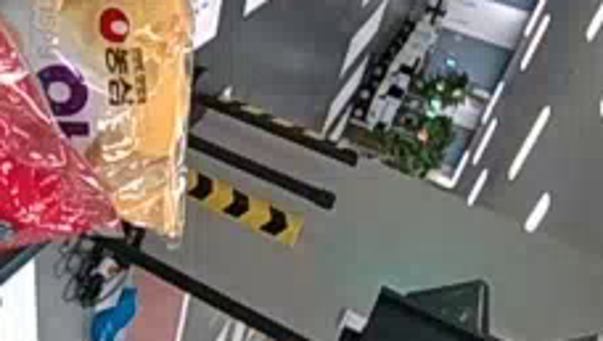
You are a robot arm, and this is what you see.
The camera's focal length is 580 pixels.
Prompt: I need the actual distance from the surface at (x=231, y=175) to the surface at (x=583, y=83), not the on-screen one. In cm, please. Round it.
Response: 599

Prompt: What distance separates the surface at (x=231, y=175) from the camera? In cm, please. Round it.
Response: 273

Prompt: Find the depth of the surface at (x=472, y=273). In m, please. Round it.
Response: 2.68

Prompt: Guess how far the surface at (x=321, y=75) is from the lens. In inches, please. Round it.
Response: 236

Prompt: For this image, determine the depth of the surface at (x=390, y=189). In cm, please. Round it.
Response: 303

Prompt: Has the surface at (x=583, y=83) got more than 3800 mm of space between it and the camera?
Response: yep

